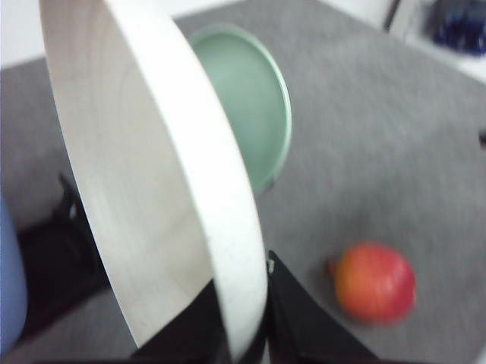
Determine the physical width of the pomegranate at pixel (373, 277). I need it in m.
0.080 metres.
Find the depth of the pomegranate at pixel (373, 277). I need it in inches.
13.2 inches.
